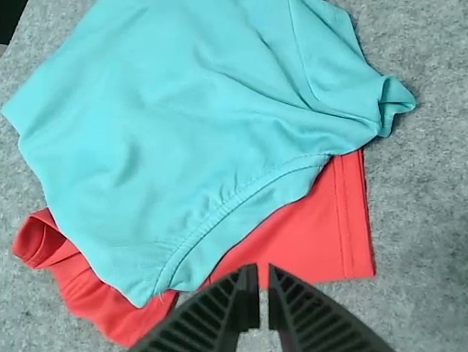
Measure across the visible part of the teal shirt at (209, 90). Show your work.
Physical size ≈ 23.3 cm
Edge pixels: (54, 215), (323, 1)
Size in pixels = √((323 - 54)² + (215 - 1)²) = 344 px
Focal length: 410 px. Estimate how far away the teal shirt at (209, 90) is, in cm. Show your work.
Depth = focal length · physical size / size in pixels = 410 · 23.3 / 344 = 27.8 cm
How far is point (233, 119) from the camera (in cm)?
28.7
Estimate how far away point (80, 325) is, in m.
0.303
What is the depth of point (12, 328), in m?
0.320
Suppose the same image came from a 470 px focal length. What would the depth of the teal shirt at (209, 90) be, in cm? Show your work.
Depth = focal length · physical size / size in pixels = 470 · 23.3 / 344 = 31.8 cm
